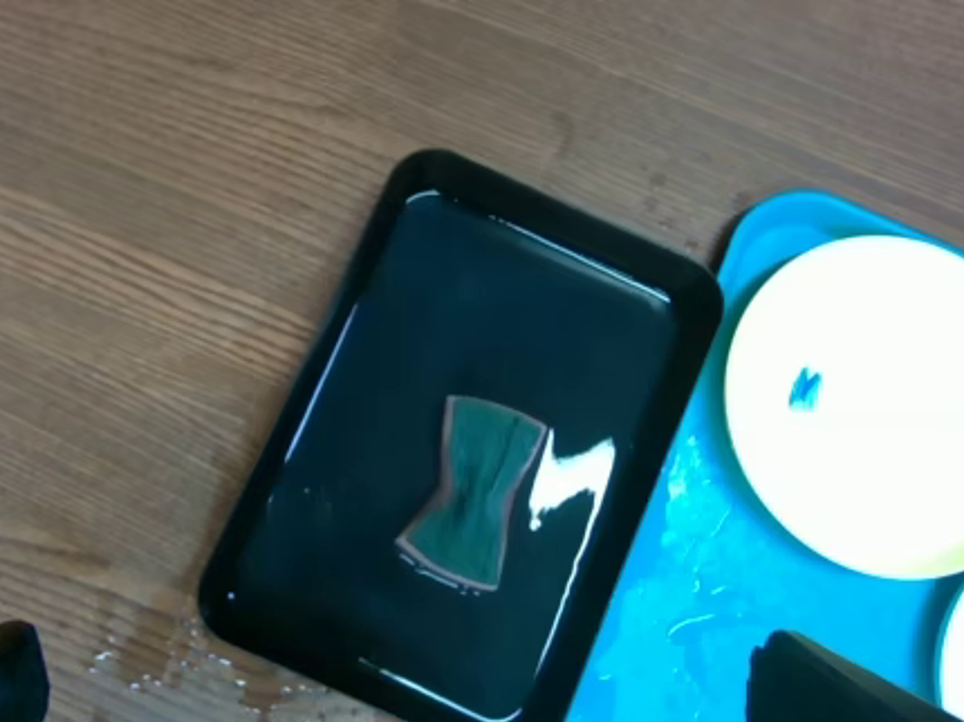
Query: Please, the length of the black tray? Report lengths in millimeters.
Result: 279
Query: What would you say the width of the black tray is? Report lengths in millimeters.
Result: 192
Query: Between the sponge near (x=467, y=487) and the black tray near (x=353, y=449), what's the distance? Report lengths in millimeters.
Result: 65
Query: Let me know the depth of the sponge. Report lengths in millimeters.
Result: 392
